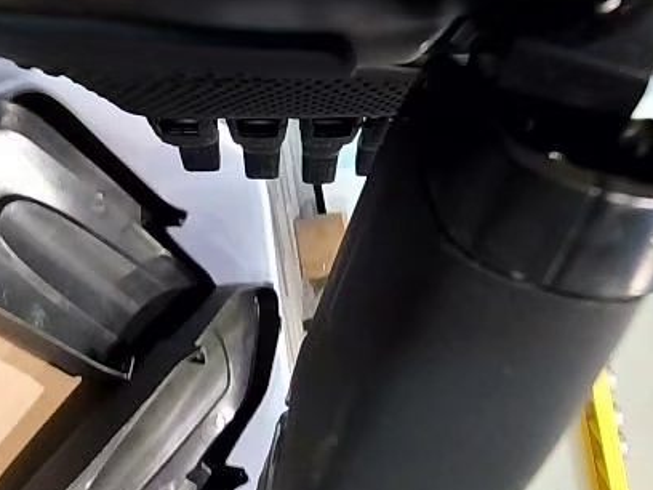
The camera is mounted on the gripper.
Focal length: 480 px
Say which is nearer to the lens: pixel <261, 343> or pixel <509, 461>. pixel <509, 461>
How far is it from pixel <47, 80> over to pixel <261, 343>? 262mm
Which sits further from the lens, pixel <552, 372> or pixel <47, 80>? pixel <47, 80>
